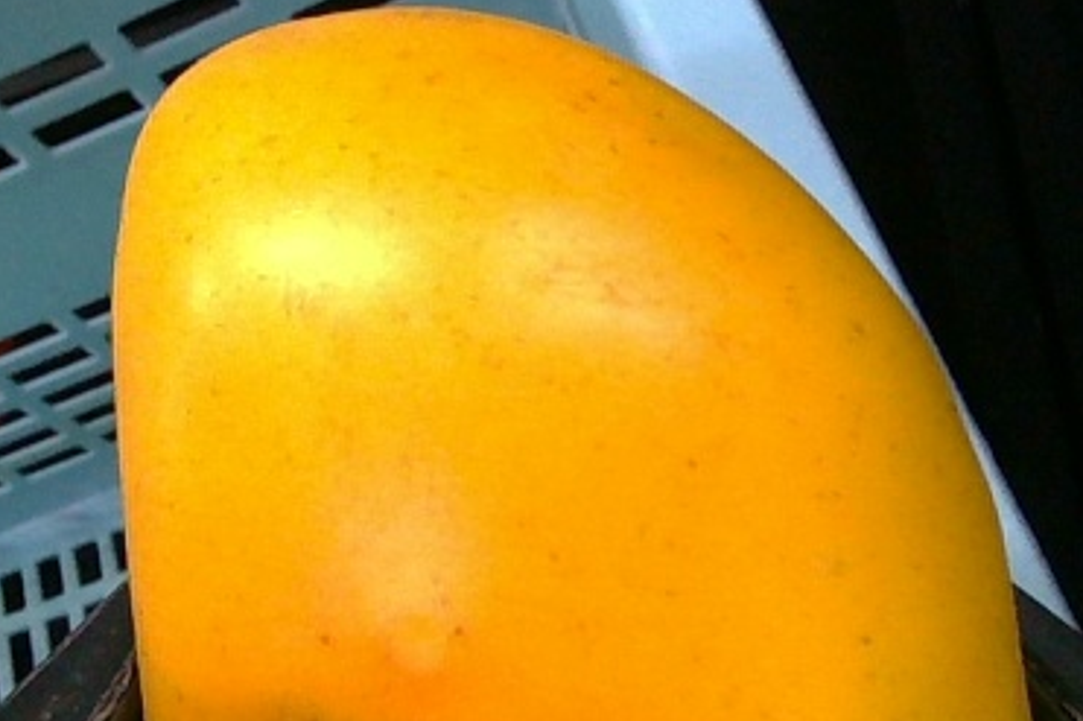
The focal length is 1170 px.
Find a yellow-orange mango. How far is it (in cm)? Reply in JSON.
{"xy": [538, 544], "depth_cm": 6.3}
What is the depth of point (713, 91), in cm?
15.6
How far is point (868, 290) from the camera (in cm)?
7.4
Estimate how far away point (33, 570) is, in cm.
35.8
